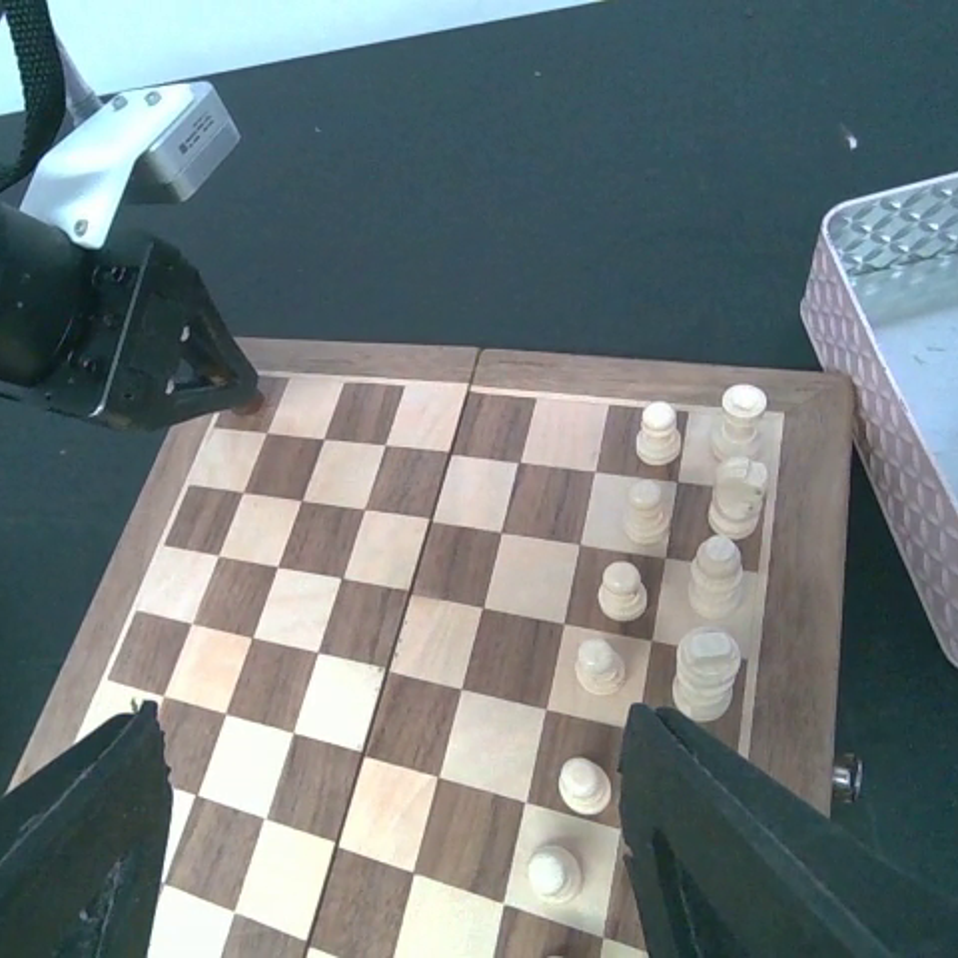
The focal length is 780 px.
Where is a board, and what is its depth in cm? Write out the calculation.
Pixel: (380, 599)
Edges: (78, 639), (835, 682)
Apparent size = √((835 - 78)² + (682 - 639)²) = 758 px
Real size ≈ 28.7 cm
Distance = focal length × real size / apparent size = 780 × 28.7 / 758 = 29.5 cm
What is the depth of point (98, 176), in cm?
27.0
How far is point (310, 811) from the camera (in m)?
0.271
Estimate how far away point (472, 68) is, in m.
0.479
